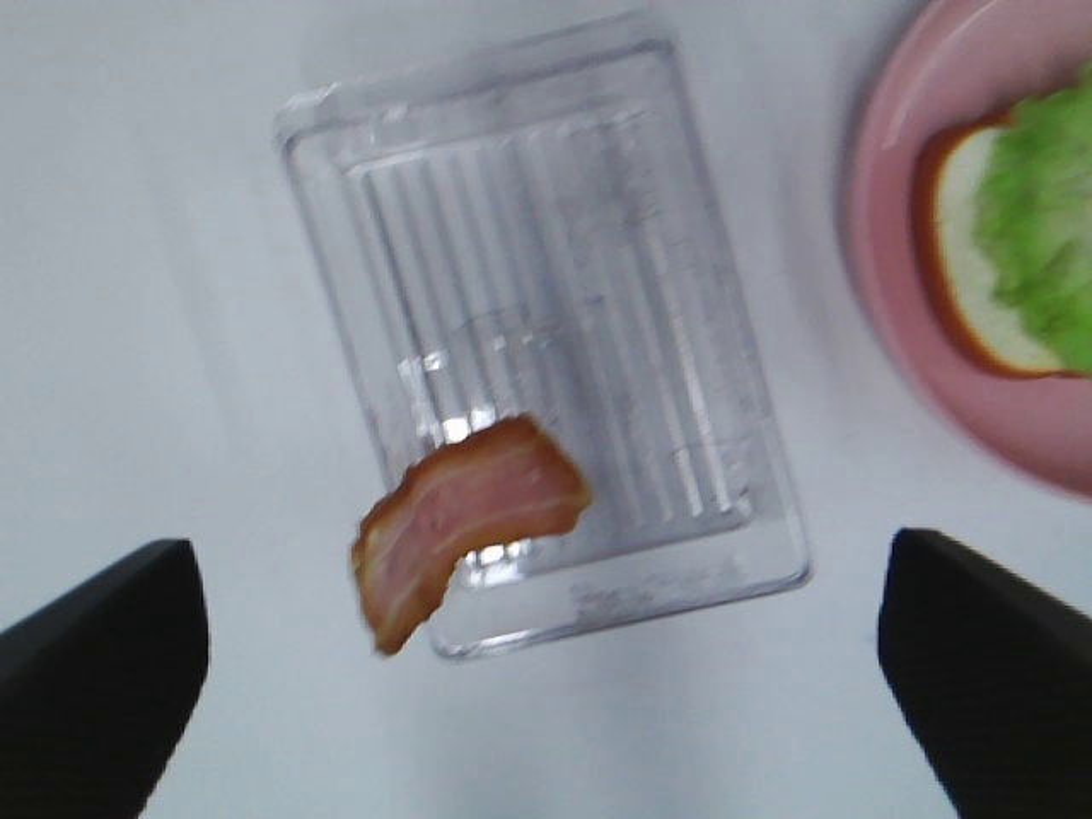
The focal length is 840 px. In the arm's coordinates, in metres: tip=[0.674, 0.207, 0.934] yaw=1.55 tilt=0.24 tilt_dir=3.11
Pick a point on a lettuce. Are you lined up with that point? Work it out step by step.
Lettuce: at (1033, 229)
Spot straight below the gripper: (531, 388)
Offset right in the image ≈ 0.171 m
Offset up in the image ≈ 0.062 m
Image right, in the arm's axes = (cos(yaw), sin(yaw)) = (cos(1.55), sin(1.55)) = (0.021, 1.000)
Image up, in the arm's axes = (-sin(yaw), cos(yaw)) = (-1.000, 0.021)
Move = offset right × image right + offset up × image up = 0.171 × (0.021, 1.000) + 0.062 × (-1.000, 0.021) = (-0.058, 0.172) m
Goal = tip + move = (0.674, 0.207) + (-0.058, 0.172) = (0.616, 0.379) m
Length of the move = √((-0.058)² + 0.172²) = 0.182 m
Lined up (within 0.02 m)? 0.182 ≥ 0.02, so no
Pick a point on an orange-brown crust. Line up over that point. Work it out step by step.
Orange-brown crust: at (514, 434)
Spot straight below the gripper: (531, 388)
Offset right in the image ≈ -0.007 m
Offset up in the image ≈ -0.017 m
Image right, in the arm's axes = (cos(yaw), sin(yaw)) = (cos(1.55), sin(1.55)) = (0.021, 1.000)
Image up, in the arm's axes = (-sin(yaw), cos(yaw)) = (-1.000, 0.021)
Move = offset right × image right + offset up × image up = -0.007 × (0.021, 1.000) + (-0.017) × (-1.000, 0.021) = (0.017, -0.007) m
Goal = tip + move = (0.674, 0.207) + (0.017, -0.007) = (0.691, 0.200) m
Length of the move = √(0.017² + (-0.007)²) = 0.018 m
Lined up to begin with (within 0.02 m)? 0.018 < 0.02, so yes
